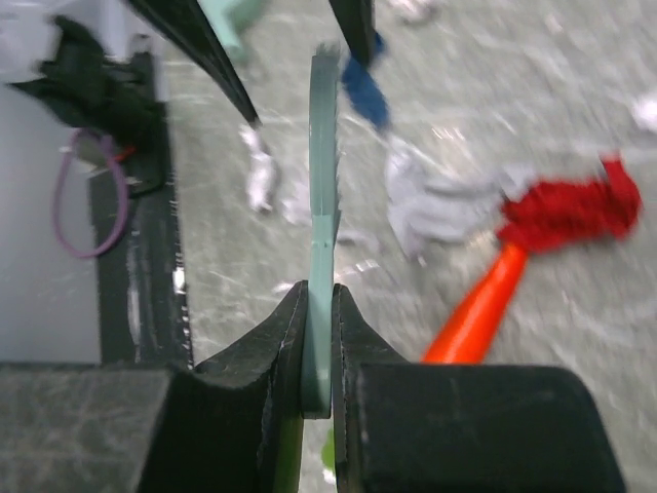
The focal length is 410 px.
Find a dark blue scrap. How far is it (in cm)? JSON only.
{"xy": [368, 103], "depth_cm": 41.8}
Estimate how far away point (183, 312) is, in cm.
43.8
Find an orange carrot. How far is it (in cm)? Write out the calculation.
Pixel: (466, 336)
Edge pixels: (464, 300), (499, 324)
Size in the image = √((499 - 464)² + (324 - 300)²) = 42 px
Real size ≈ 3.2 cm
Depth = focal length × real size / size in the image = 410 × 3.2 / 42 = 31.2 cm
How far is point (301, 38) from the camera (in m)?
0.466
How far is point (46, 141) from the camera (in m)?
0.558
